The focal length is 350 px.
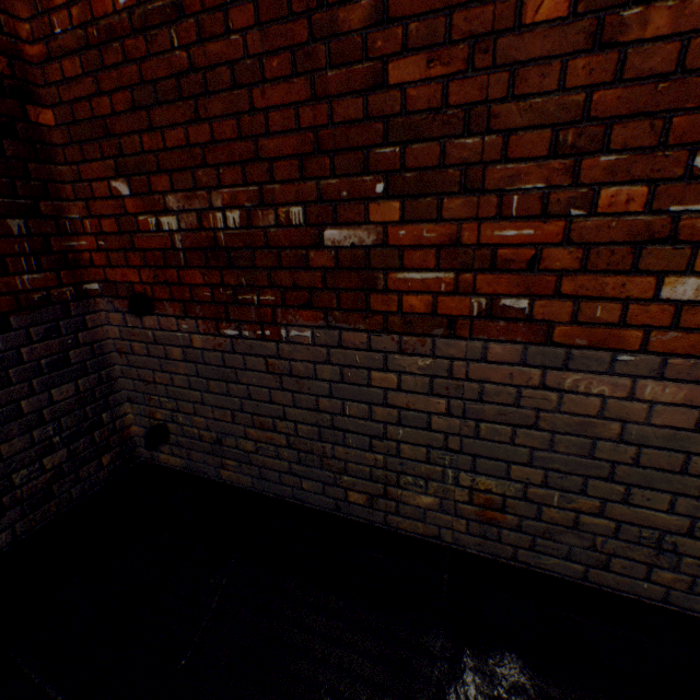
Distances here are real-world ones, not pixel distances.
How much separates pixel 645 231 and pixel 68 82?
285 centimetres

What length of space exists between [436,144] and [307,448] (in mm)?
1688

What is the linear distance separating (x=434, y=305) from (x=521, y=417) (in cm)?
64

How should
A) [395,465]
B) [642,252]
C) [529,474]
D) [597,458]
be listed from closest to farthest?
[642,252], [597,458], [529,474], [395,465]

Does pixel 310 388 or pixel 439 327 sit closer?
pixel 439 327

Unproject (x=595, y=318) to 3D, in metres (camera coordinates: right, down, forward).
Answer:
(0.95, -0.12, 1.35)

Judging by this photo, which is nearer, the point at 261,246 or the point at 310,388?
the point at 261,246

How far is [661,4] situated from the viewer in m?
1.04

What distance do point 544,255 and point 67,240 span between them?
8.66 ft

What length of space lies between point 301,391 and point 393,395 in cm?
54

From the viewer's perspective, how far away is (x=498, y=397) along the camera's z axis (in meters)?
1.58

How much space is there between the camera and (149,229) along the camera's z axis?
2.02 m

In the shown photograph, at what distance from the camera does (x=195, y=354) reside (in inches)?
86.8

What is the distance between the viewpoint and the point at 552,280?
136cm

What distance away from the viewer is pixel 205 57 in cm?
158

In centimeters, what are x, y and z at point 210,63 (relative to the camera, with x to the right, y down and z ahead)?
(-63, -130, 158)

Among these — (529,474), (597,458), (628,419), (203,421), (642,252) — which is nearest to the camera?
(642,252)

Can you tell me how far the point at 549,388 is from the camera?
58.7 inches

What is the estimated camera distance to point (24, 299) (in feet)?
6.53

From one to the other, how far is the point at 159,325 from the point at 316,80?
1649mm

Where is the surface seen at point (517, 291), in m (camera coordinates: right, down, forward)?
(0.68, -0.24, 1.42)

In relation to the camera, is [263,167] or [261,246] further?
[261,246]

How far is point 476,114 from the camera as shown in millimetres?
1283
